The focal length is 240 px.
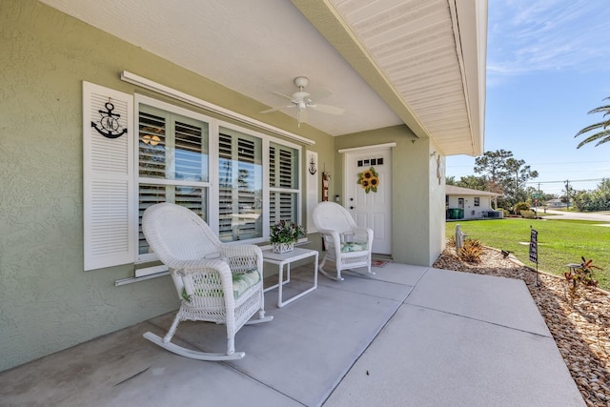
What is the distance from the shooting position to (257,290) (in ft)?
7.09

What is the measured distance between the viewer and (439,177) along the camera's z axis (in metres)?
5.66

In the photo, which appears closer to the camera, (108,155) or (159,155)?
(108,155)

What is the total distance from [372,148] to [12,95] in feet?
15.5

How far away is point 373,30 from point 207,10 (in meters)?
1.31

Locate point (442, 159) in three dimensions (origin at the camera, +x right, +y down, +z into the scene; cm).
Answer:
(353, -112, 616)

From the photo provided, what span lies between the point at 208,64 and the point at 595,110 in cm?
1130

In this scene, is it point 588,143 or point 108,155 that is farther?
point 588,143

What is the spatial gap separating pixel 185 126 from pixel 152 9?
1.12m

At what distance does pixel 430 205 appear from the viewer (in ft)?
14.6

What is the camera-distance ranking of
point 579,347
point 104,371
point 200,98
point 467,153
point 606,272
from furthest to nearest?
point 467,153 > point 606,272 > point 200,98 > point 579,347 > point 104,371

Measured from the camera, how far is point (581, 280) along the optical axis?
305cm

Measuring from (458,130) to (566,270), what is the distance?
9.91ft

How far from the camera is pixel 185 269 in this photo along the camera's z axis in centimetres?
177

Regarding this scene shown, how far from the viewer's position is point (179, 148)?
2.73m

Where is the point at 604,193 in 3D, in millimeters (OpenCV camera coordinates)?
(33595, -1175, 26906)

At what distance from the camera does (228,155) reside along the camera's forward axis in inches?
128

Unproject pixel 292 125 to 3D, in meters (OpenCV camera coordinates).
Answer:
(-0.23, -1.39, 4.26)

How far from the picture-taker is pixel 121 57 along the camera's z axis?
7.32 feet

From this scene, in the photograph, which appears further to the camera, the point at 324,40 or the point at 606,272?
the point at 606,272

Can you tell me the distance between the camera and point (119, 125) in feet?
7.27

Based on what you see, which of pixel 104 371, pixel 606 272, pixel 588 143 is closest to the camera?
pixel 104 371

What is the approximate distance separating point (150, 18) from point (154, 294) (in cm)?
251
